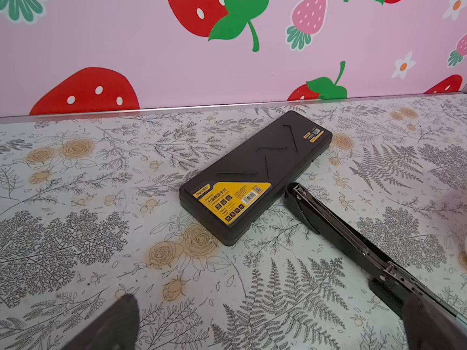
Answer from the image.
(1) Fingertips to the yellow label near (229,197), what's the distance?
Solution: 23.6cm
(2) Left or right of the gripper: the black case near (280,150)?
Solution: right
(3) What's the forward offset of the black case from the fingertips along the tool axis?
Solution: 29.7cm
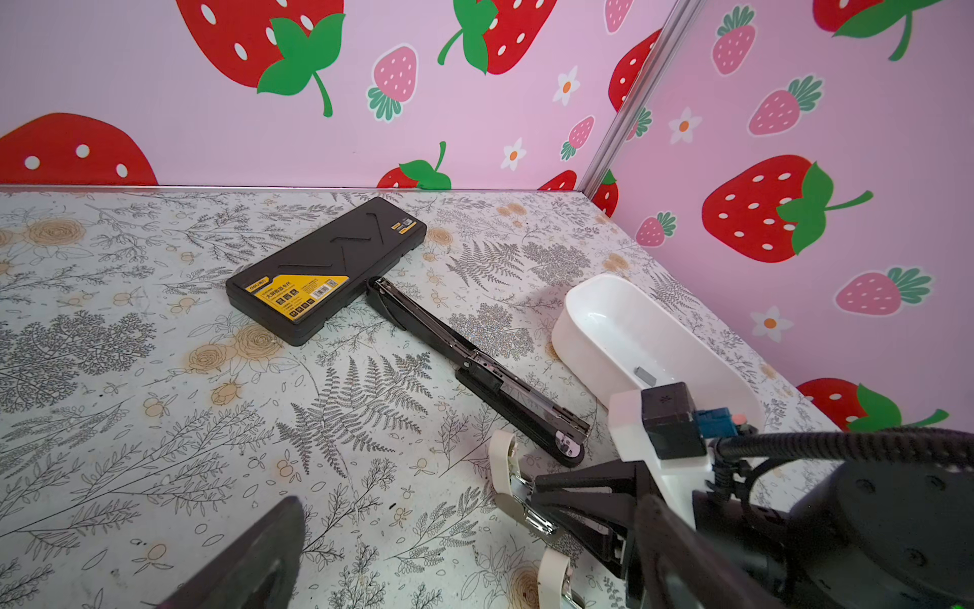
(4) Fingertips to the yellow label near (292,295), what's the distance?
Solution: 31.3cm
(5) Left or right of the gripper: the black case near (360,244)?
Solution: left
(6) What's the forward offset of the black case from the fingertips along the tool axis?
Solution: 35.4cm
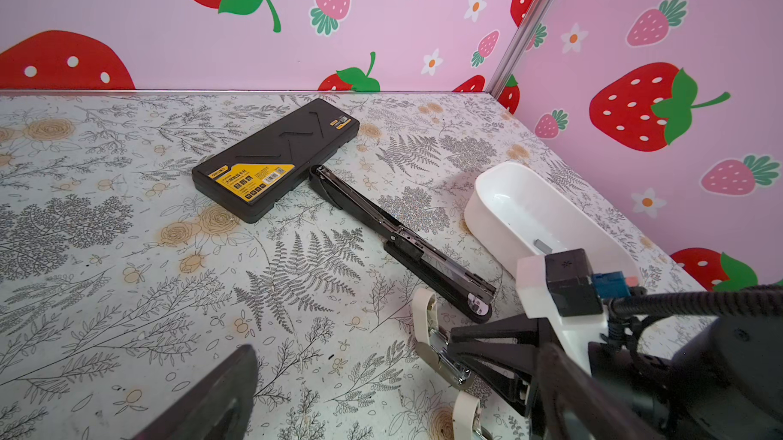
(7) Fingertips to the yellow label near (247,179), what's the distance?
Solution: 31.7cm
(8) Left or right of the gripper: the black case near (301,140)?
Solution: left
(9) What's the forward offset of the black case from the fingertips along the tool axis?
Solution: 35.0cm
